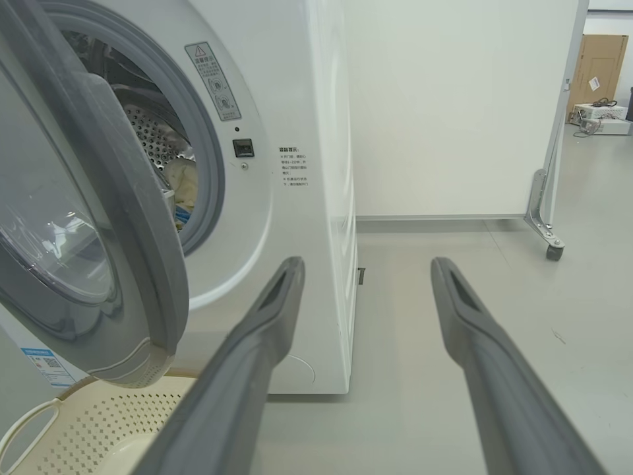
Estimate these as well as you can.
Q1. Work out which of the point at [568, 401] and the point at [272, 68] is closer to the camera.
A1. the point at [272, 68]

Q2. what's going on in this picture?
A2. a gripper is in front of a white front-loading washing machine with its door open, with a cream basket on the floor below and a white panel on wheels behind.

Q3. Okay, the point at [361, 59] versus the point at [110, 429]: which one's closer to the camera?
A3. the point at [110, 429]

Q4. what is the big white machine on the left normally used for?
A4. washing clothes

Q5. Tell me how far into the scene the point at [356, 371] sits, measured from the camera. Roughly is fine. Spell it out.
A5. sixty-one centimetres

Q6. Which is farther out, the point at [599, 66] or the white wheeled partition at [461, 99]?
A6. the point at [599, 66]

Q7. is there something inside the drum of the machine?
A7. yes, there's some fabric in the drum.

